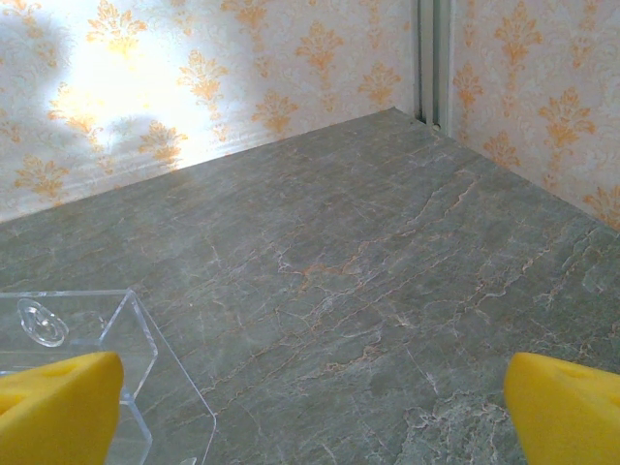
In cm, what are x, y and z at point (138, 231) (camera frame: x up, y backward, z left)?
(-0.2, -36.9, 17.2)

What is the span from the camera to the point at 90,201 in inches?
17.46

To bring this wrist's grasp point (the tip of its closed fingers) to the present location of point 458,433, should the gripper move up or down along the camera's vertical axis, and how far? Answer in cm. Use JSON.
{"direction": "down", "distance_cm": 5.8}

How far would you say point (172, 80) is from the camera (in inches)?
16.82

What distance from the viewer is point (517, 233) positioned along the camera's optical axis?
272mm

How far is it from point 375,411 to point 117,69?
1.380 ft

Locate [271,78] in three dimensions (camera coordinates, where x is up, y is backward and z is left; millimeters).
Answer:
(182, -456, 51)

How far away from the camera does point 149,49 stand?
0.41 m

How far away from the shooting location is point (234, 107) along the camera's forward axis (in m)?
0.46

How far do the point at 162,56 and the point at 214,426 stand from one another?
1.253 feet

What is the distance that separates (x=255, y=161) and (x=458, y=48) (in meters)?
0.27

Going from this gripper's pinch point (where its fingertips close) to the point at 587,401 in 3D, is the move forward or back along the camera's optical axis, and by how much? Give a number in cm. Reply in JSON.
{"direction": "back", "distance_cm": 2.6}

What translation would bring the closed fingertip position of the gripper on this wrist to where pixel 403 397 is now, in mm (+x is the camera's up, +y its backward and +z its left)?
(-50, -97, -45)

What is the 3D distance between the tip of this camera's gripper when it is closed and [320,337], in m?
0.14

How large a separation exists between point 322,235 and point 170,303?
12.7 cm

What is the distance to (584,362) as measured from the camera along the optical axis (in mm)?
188

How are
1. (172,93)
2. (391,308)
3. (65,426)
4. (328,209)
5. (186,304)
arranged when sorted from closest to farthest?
1. (65,426)
2. (391,308)
3. (186,304)
4. (328,209)
5. (172,93)

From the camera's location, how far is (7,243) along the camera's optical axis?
396mm

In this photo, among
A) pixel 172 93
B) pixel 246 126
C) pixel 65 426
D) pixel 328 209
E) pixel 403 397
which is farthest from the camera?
pixel 246 126

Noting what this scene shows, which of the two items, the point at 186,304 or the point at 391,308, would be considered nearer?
the point at 391,308

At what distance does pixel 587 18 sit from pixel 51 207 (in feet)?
1.85

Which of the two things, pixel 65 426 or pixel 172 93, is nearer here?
pixel 65 426

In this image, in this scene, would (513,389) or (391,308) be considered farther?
(391,308)

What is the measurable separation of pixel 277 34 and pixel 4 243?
375 mm

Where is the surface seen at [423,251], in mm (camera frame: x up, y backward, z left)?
(-16, -275, -80)

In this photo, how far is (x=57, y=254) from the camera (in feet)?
1.18

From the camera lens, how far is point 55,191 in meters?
0.45
